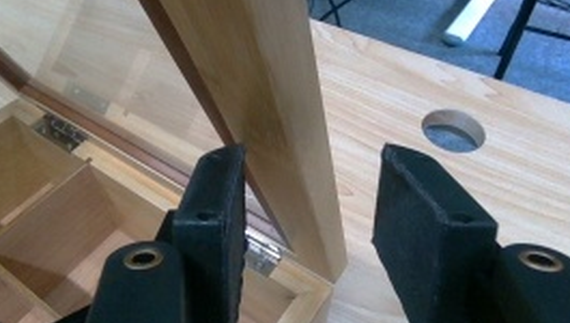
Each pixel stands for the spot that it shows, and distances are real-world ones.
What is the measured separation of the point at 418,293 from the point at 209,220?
0.039 m

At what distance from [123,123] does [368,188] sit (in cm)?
17.8

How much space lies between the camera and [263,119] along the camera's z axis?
0.111m

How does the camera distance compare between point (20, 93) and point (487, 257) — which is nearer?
point (487, 257)

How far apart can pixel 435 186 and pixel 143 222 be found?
8.39 inches

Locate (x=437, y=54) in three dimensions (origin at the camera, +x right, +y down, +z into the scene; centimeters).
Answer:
(47.8, -33.5, 148.9)

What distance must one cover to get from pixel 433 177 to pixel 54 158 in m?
0.259

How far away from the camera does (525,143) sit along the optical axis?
1.233ft

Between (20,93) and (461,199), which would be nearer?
(461,199)

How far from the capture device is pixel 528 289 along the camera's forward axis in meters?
0.063

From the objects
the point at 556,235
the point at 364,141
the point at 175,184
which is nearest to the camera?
the point at 175,184

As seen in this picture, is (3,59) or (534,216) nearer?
(3,59)

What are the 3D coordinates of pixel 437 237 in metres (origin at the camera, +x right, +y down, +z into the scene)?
(0.024, 0.012, 0.074)

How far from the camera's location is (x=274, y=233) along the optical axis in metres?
0.221

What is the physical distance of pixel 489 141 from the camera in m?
0.376

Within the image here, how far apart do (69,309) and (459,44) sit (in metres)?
1.504

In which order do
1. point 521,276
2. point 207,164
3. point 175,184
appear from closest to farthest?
1. point 521,276
2. point 207,164
3. point 175,184

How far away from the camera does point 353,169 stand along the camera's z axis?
353mm

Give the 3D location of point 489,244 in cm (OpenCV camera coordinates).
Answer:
(3.2, 1.3, 7.4)

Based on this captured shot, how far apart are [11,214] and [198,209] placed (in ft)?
0.953

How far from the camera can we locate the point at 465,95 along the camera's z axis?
1.357 feet

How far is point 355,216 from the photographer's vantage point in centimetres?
32.4

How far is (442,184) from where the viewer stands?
0.279 feet
